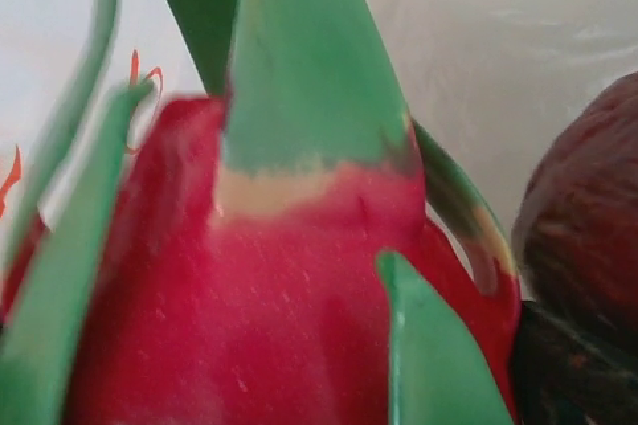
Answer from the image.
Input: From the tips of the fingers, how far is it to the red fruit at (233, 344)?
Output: 2.3 cm
